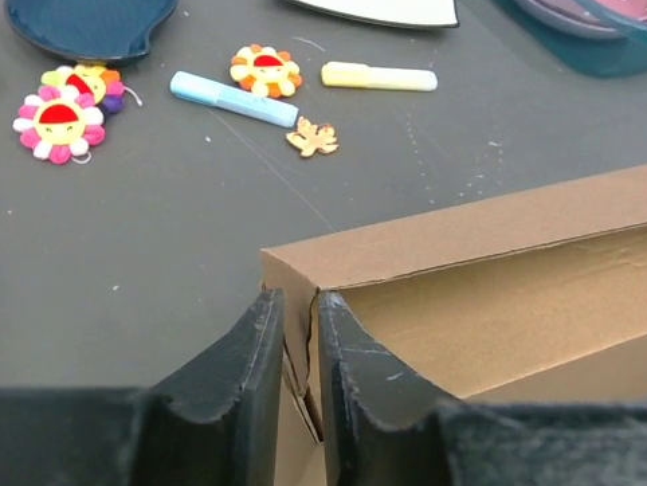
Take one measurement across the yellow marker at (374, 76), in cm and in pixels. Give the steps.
Actual size ≈ 11.9 cm
Edges: (321, 73), (436, 80)
Size in the image = √((436 − 321)² + (80 − 73)²) = 115 px
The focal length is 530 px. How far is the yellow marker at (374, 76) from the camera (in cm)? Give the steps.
Distance = focal length × actual size / size in the image = 530 × 11.9 / 115 = 54.8 cm
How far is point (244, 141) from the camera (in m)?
0.466
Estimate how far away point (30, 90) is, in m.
0.467
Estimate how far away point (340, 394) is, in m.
0.077
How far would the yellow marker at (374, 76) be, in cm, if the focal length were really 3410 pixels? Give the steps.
Distance = focal length × actual size / size in the image = 3410 × 11.9 / 115 = 352.9 cm
